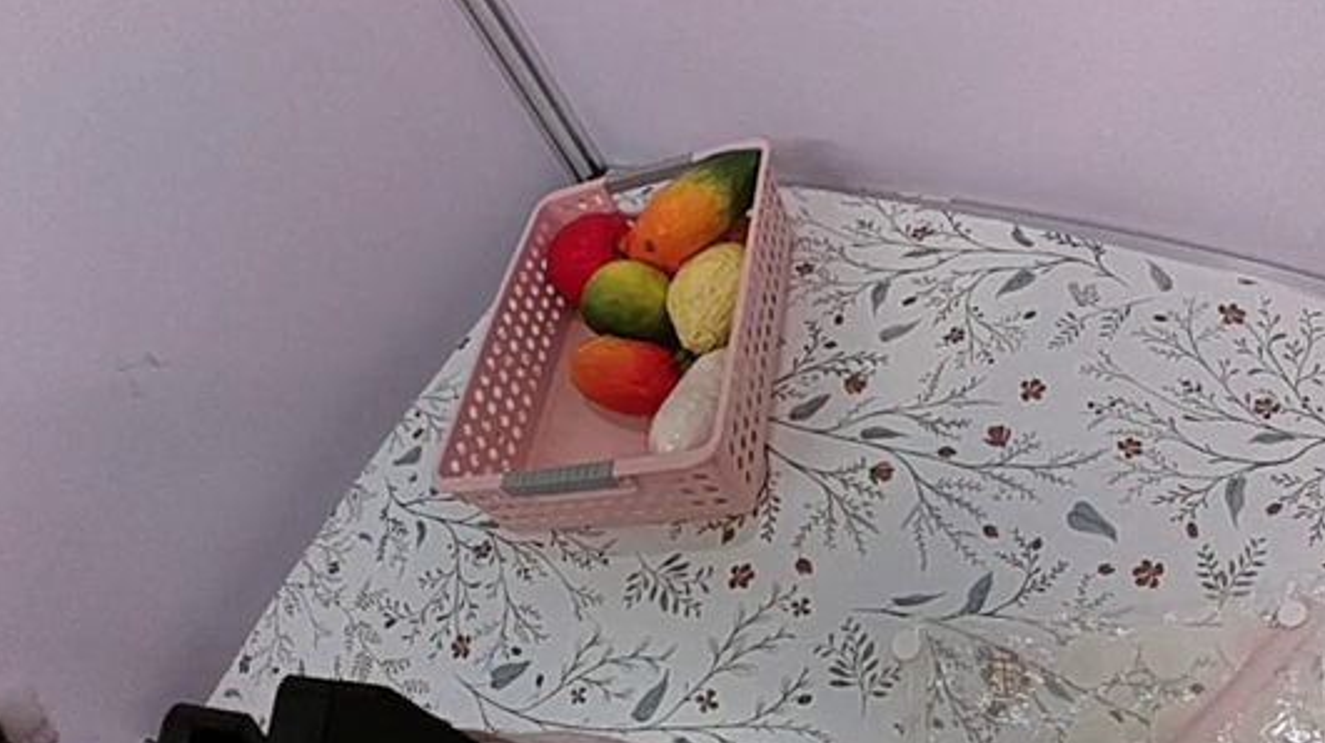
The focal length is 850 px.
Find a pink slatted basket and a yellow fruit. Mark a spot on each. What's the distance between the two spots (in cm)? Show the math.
Pink slatted basket: at (515, 442), depth: about 61.4 cm
Yellow fruit: at (702, 297), depth: about 55.8 cm
Gap across the image: about 16.9 cm
Depth gap = 61.4 - 55.8 = 5.6 cm
Distance = sqrt(gap across the image^2 + depth gap^2) = sqrt(16.9^2 + 5.6^2) = 17.8 cm
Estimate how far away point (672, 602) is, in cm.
51.7
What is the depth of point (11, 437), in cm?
48.4
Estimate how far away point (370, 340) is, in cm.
73.7
